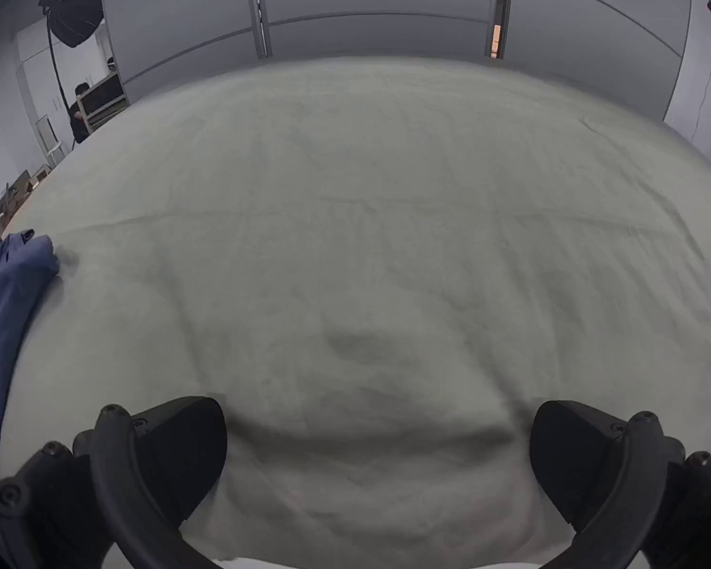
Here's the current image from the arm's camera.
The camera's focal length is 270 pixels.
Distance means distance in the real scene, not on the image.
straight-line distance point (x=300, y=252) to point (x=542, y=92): 43.6 centimeters
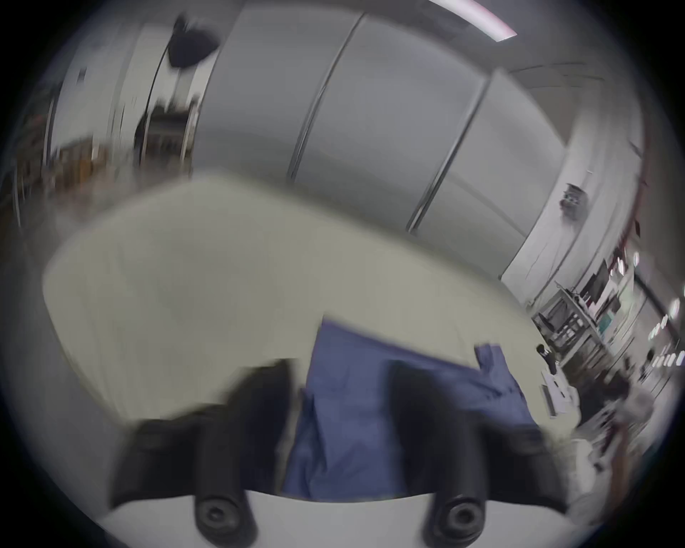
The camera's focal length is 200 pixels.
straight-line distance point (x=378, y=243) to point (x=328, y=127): 94.0 centimeters
